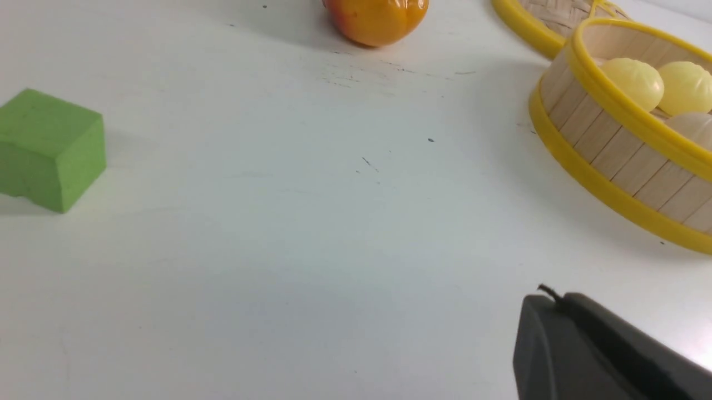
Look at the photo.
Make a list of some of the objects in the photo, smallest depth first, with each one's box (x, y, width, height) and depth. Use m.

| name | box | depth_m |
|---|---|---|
| green block | [0, 89, 106, 124] | 0.210 |
| round wooden basket | [530, 19, 182, 235] | 0.349 |
| pale yellow ball | [600, 58, 65, 54] | 0.393 |
| pale yellow ball | [659, 62, 53, 54] | 0.428 |

